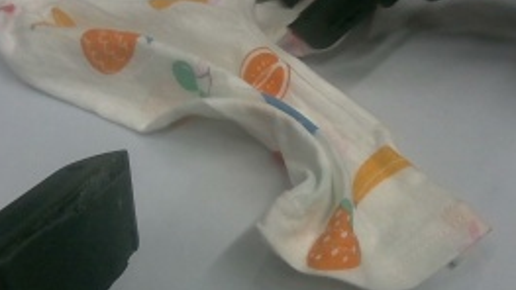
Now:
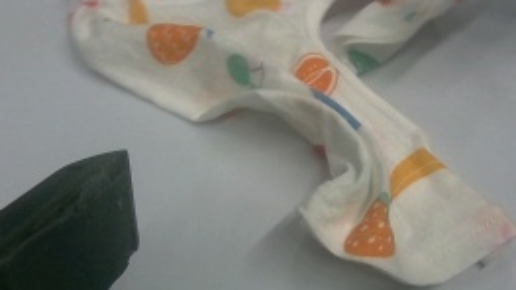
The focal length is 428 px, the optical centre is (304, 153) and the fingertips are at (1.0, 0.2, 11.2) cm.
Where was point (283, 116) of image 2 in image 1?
[237, 122]
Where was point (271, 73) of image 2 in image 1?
[219, 79]
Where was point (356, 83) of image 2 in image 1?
[310, 77]
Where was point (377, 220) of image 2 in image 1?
[340, 229]
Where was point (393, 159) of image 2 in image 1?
[356, 160]
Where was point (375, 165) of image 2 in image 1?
[336, 171]
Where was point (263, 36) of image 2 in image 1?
[204, 40]
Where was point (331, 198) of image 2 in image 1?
[290, 210]
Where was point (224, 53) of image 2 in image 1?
[167, 60]
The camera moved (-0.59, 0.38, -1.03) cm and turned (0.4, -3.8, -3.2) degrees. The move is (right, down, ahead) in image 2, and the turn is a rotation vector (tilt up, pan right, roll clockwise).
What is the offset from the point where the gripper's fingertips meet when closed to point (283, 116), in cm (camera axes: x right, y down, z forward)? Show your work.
Same point in image 1: (237, 122)
Lens distortion: small
Corrected for the turn = (237, 122) rotated by (-0.4, 3.8, 3.2) degrees = (268, 122)
Parallax in x = 268 - 283 = -15 px
Pixels from centre = 268 - 304 = -36 px
Depth = (focal length * move right - pixels from centre * move ahead) / parallax = (428 * (-0.59) - (-36) * (-1.03)) / (-15) = (-252.52 - 37.08) / (-15) = -289.6 / (-15) = 19.3 cm
Right of the camera = (x - centre x) * depth / focal length = (283 - 304) * 19.3 / 428 = -0.9 cm
Down from the camera = (y - centre y) * depth / focal length = (116 - 153) * 19.3 / 428 = -1.7 cm
Offset = (right, down, depth) - fingertips = (-0.9, -1.7, 19.3) - (1.0, 0.2, 11.2) = (-1.9, -1.9, 8.1) cm
Would closing now pinch that exact spot? no
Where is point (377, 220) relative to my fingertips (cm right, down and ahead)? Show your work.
Same point in image 1: (340, 229)
Lens distortion: small, but the shift is too small to rely on once the turn is undone
Depth ≈ 17.1 cm
Right of the camera = (x - centre x) * depth / focal length = (377 - 304) * 17.1 / 428 = 2.9 cm
Down from the camera = (y - centre y) * depth / focal length = (220 - 153) * 17.1 / 428 = 2.7 cm
Offset = (right, down, depth) - fingertips = (2.9, 2.7, 17.1) - (1.0, 0.2, 11.2) = (1.9, 2.5, 5.9) cm
Would closing now pinch that exact spot? no
